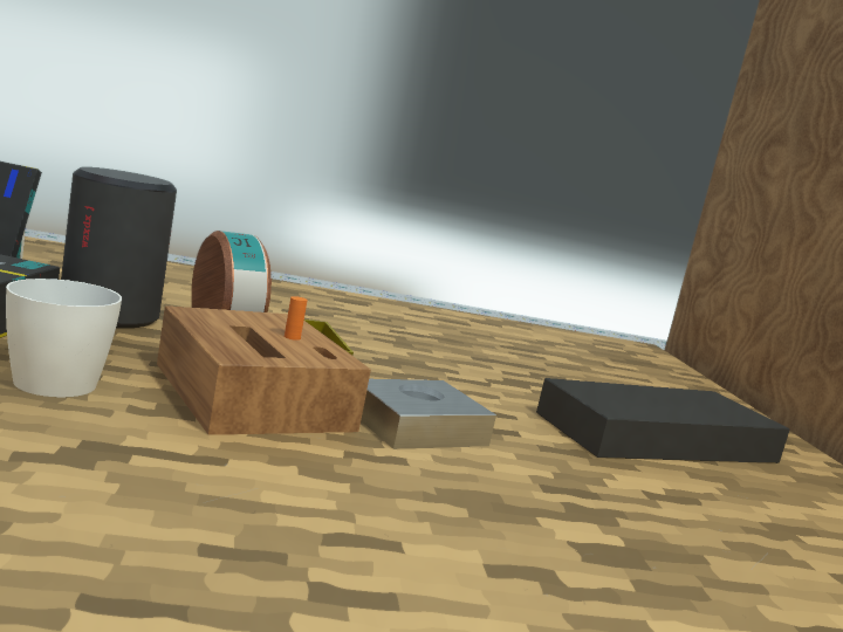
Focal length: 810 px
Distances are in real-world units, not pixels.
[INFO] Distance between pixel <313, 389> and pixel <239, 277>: 14 centimetres
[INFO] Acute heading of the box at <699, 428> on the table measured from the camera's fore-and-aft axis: 65 deg
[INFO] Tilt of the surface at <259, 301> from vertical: 2 deg
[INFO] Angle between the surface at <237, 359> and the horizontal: 1 deg
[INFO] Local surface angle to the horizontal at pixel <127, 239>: 90 deg
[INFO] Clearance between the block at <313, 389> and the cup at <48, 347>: 4 centimetres
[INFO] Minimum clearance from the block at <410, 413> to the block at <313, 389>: 1 centimetre
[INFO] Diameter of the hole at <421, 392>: 3 centimetres
